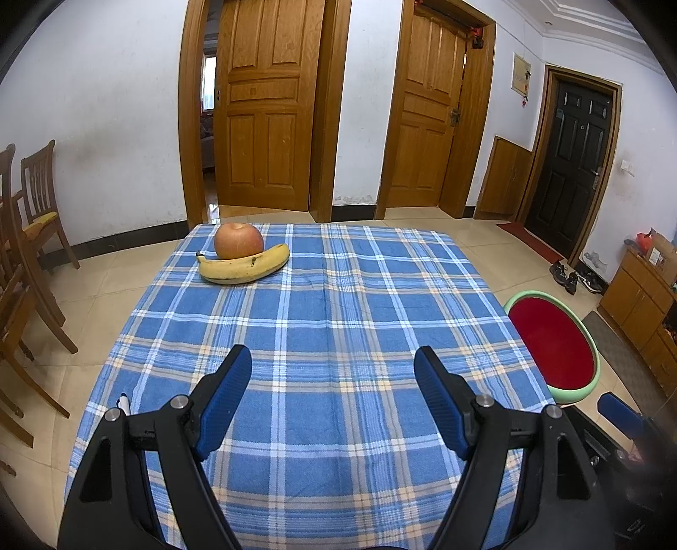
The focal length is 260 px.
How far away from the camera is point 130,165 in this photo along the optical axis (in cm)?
108.2

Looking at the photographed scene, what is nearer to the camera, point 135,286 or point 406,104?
point 135,286

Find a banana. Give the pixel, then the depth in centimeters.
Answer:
(243, 268), 33.1 centimeters

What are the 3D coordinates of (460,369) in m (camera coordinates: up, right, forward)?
(-0.103, 0.142, 0.259)

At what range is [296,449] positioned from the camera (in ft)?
0.596

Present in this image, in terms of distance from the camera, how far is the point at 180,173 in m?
1.261

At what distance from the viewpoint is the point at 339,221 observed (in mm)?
1850

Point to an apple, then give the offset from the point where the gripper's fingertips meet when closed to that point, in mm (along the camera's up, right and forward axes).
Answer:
[238,240], offset (90, -136, 215)

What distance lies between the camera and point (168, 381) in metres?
0.212

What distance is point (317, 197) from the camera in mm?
1751

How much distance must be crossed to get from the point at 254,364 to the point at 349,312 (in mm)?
134

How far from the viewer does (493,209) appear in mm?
2320

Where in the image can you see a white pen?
(124, 404)

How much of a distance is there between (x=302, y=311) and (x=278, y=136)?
1715mm

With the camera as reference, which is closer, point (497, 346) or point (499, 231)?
point (497, 346)

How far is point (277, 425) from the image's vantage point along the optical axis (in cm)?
19.8

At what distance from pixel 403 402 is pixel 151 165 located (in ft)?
5.515

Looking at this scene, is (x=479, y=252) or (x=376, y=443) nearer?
(x=376, y=443)

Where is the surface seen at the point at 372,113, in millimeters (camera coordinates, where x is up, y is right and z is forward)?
(1080, 244, 1431)

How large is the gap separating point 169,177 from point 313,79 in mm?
1116

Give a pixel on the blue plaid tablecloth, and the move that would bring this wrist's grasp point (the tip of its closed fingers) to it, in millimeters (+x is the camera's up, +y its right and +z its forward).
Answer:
[339, 313], offset (-7, 5, 190)
